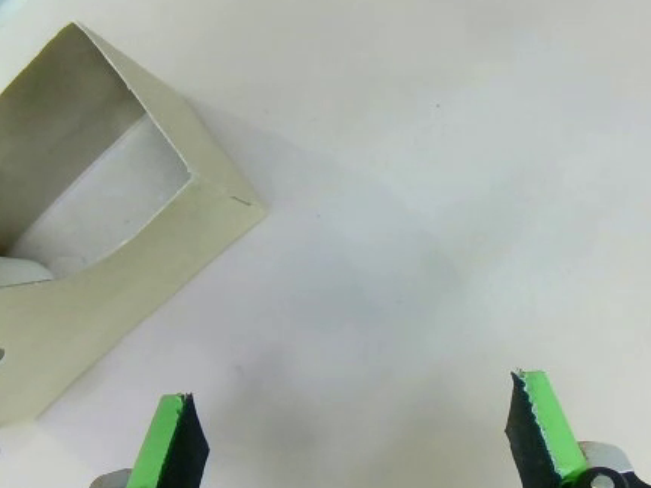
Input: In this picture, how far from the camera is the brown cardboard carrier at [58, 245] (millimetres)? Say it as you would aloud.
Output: Two hundred seventy-three millimetres
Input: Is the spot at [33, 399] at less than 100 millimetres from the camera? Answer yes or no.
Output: No
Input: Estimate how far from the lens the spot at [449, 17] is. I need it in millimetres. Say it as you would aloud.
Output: Two hundred forty-eight millimetres
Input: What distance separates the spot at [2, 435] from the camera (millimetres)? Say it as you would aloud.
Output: Two hundred seventy-two millimetres
